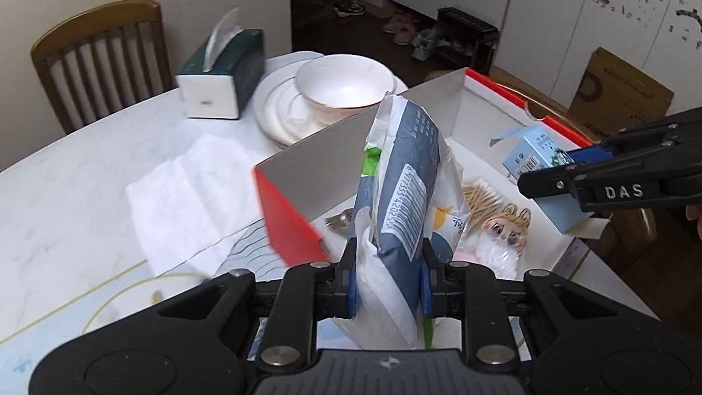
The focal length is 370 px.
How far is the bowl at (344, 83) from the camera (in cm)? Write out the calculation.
True span ≈ 10.9 cm
Opposite edges: (302, 95), (389, 70)
Span in pixels = sqrt((389 - 302)^2 + (95 - 70)^2) = 91 px
Distance from the camera = focal length * true span / span in pixels = 370 * 10.9 / 91 = 44.3 cm
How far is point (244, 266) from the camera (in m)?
0.325
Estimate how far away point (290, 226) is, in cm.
26.5
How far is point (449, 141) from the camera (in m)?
0.490
